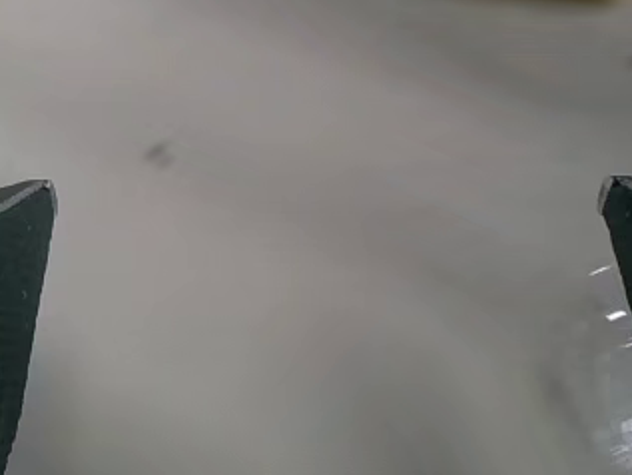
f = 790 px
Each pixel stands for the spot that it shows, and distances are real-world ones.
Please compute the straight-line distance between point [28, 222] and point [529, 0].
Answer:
~22.1 cm
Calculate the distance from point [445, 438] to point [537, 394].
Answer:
It's about 2.2 cm.
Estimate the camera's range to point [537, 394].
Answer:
Approximately 16.0 cm.
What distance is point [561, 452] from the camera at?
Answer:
15.1 cm from the camera.
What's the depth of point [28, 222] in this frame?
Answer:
8.9 cm.
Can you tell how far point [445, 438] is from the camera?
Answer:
Its depth is about 15.2 cm.
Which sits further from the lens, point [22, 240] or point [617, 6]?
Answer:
I think point [617, 6].
